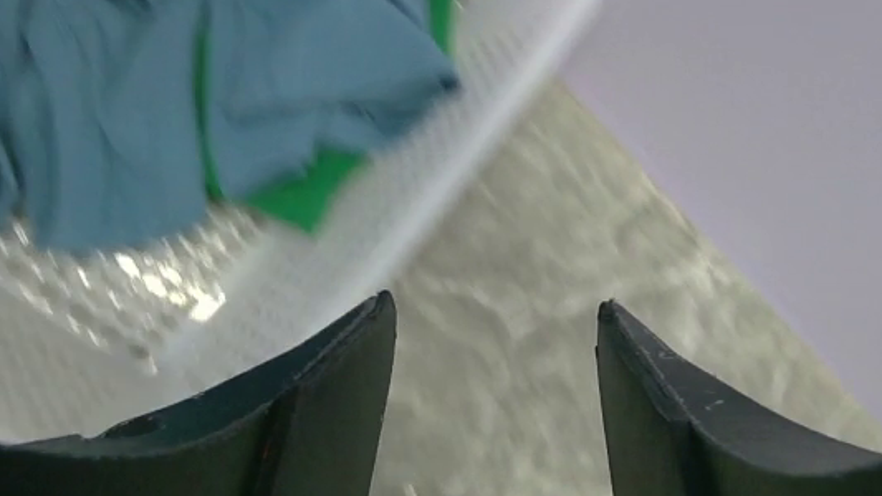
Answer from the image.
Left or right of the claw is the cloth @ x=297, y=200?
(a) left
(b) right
a

